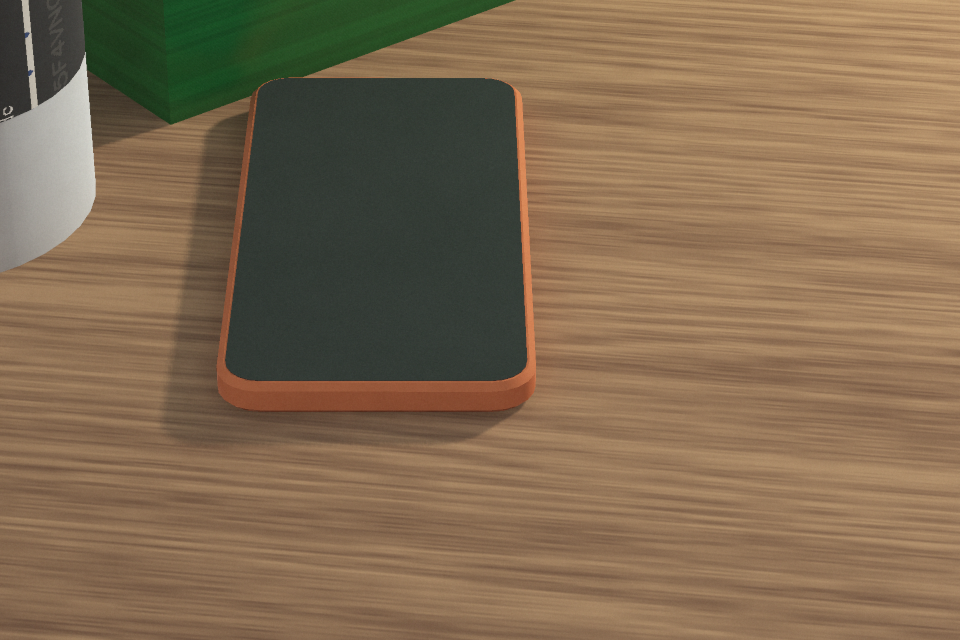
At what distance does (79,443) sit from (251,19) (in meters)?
0.168

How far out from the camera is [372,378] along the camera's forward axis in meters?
0.604

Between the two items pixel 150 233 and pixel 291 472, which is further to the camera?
pixel 150 233

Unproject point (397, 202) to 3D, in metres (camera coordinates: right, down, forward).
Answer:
(-0.020, -0.029, 0.670)

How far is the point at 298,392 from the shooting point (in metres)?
0.602

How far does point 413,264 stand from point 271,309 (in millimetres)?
38

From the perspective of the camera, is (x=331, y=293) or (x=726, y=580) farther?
(x=331, y=293)

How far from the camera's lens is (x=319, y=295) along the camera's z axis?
63.3cm

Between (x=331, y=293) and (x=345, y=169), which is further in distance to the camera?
(x=345, y=169)

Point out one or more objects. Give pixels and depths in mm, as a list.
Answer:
- phone (380,249): 651 mm

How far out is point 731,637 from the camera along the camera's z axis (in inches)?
21.31

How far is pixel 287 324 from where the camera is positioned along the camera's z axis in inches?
24.50

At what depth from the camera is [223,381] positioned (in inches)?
23.83

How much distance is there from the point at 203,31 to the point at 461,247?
10.9cm

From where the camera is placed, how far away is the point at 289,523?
572 mm

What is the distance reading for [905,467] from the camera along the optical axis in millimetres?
591

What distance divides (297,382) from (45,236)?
0.311 feet

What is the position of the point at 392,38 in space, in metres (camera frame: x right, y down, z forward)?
(-0.025, -0.079, 0.759)
